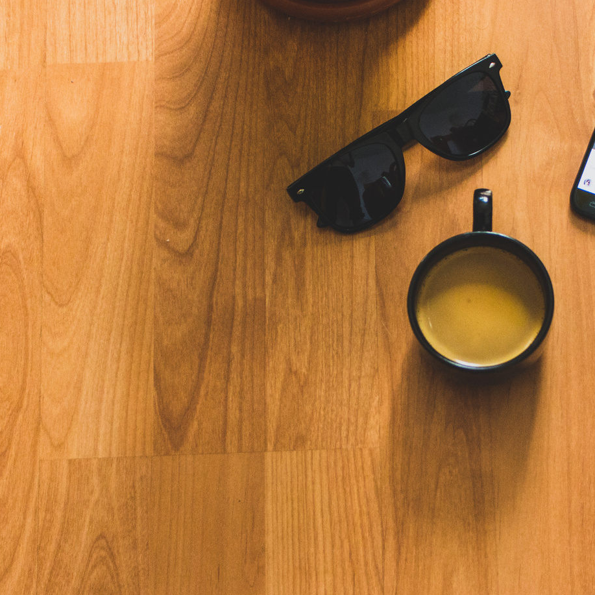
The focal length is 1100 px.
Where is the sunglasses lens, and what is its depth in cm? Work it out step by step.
Location: (356, 187)
Edge pixels: (311, 207), (403, 165)
Size in pixels = sqrt((403 - 311)^2 + (207 - 165)^2) = 101 px
Real size ≈ 6.1 cm
Depth = focal length * real size / size in pixels = 1100 * 6.1 / 101 = 66.4 cm
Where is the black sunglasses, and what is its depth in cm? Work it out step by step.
Location: (383, 158)
Edge pixels: (316, 209), (501, 85)
Size in pixels = sqrt((501 - 316)^2 + (209 - 85)^2) = 223 px
Real size ≈ 13.7 cm
Depth = focal length * real size / size in pixels = 1100 * 13.7 / 223 = 67.6 cm
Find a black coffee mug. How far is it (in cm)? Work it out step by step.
Location: (481, 298)
Edge pixels: (480, 371), (483, 189)
Size in pixels = sqrt((483 - 480)^2 + (371 - 189)^2) = 182 px
Real size ≈ 10.5 cm
Depth = focal length * real size / size in pixels = 1100 * 10.5 / 182 = 63.5 cm
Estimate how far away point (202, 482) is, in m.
0.663
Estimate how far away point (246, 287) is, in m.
0.677
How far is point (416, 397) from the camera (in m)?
0.668
